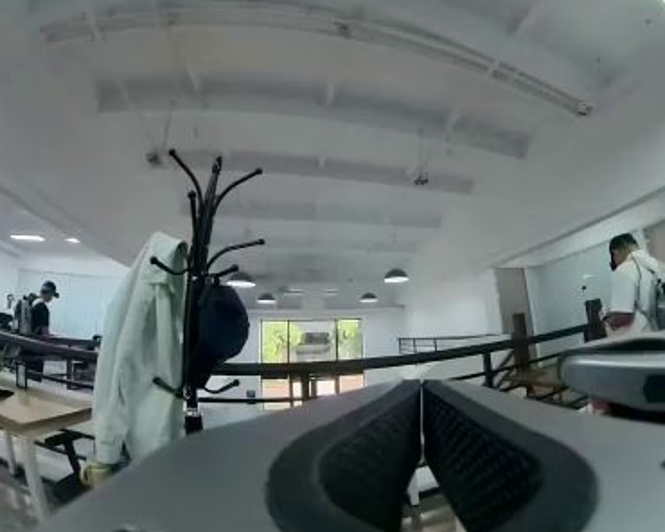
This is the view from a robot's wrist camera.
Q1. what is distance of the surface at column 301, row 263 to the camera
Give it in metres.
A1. Around 6.45 m.

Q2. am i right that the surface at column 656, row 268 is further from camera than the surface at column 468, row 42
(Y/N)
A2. N.

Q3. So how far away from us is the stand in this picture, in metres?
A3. Around 0.82 m.

